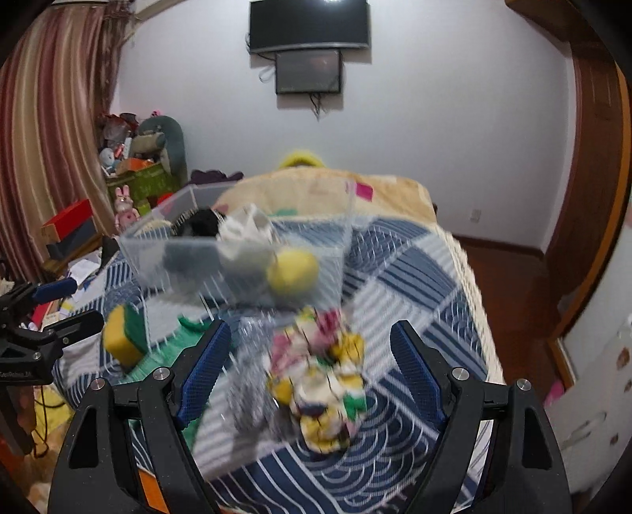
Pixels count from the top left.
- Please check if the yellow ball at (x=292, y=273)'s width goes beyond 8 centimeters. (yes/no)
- No.
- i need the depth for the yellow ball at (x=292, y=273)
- Roughly 19.1 centimeters from the viewpoint.
